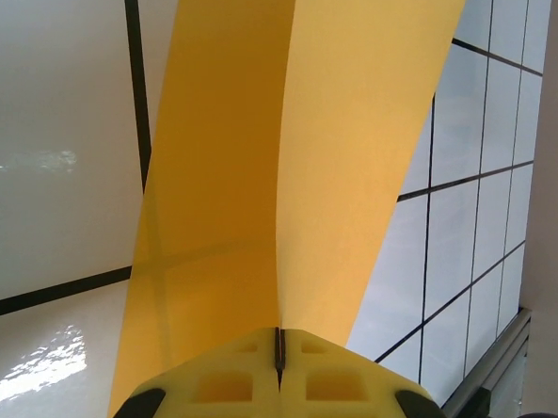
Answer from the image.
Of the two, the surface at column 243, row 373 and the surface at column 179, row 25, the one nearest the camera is the surface at column 243, row 373.
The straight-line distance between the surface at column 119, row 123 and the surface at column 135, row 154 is 0.4 in.
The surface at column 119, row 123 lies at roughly 4.2 in from the camera.
